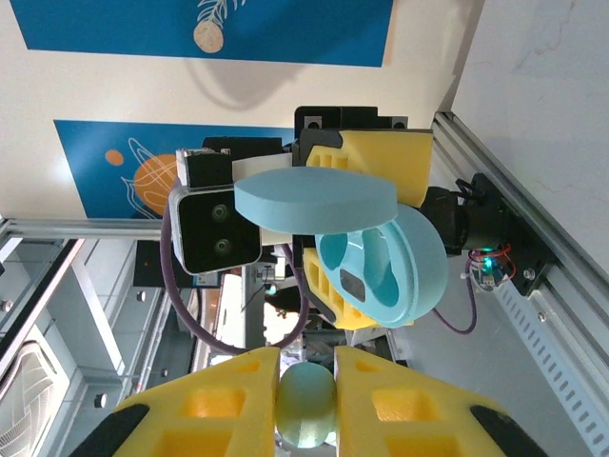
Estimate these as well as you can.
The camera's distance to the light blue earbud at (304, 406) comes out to 8.0 centimetres.
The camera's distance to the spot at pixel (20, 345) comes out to 273.3 centimetres.
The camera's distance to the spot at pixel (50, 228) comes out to 82.6 centimetres.
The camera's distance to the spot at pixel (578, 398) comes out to 38.5 centimetres.
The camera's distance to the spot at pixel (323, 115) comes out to 19.5 centimetres.
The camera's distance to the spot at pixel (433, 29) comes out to 64.1 centimetres.
